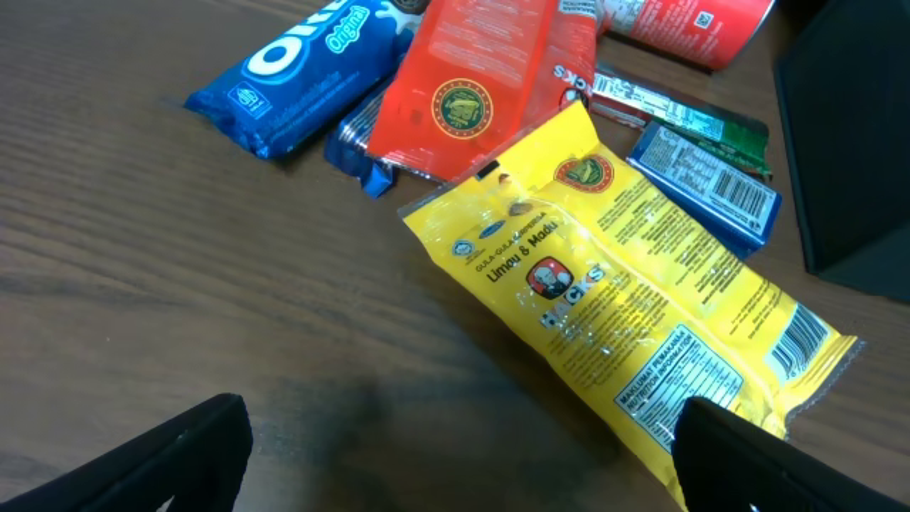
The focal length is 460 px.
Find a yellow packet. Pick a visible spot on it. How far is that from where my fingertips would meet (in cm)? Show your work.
Where the fingertips would meet: at (453, 420), depth ~ 9.5 cm
Yellow packet: at (626, 300), depth ~ 18.1 cm
Forward = object depth - fingertip depth = 18.1 - 9.5 = 8.6 cm
Right of the fingertips ~ 6.7 cm
Down from the fingertips ~ -1.6 cm
Distance = sqrt(forward**2 + right**2 + down**2) = sqrt(8.6**2 + 6.7**2 + (-1.6)**2) = 11.0 cm
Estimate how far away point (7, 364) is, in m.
0.165
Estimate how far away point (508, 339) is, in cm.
19.8
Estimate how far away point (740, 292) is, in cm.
18.8
